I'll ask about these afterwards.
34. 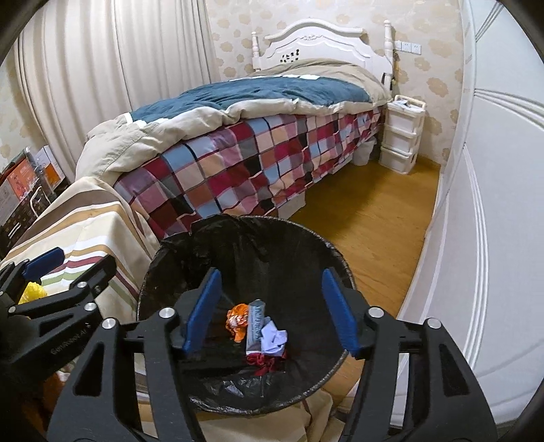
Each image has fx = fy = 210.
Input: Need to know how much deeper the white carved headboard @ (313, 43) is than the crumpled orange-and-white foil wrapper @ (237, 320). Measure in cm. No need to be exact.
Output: roughly 114 cm
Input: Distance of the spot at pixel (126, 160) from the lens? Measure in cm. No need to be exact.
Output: roughly 36 cm
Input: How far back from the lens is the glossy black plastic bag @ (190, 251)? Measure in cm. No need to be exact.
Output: roughly 30 cm
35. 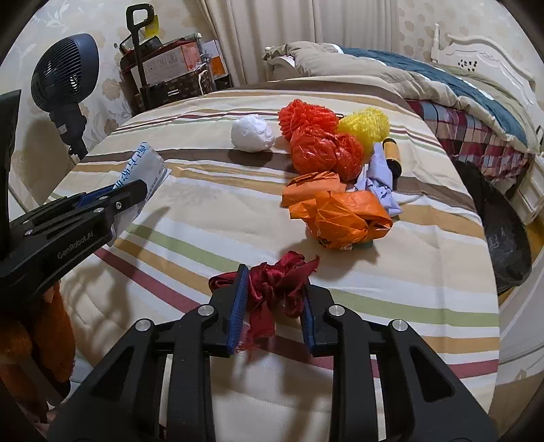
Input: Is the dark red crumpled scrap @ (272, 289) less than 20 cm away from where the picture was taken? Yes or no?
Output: yes
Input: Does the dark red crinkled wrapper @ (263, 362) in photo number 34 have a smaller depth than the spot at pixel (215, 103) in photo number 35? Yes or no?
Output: yes
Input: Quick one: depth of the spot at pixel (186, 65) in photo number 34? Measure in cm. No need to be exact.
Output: roughly 163 cm
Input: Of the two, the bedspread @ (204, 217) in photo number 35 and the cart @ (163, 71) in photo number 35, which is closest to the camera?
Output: the bedspread
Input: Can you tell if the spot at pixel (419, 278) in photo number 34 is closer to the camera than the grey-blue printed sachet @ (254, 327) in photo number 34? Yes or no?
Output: no
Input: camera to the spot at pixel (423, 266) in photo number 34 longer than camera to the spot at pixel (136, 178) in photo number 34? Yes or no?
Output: yes
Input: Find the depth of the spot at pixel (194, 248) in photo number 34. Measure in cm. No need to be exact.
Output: roughly 31 cm
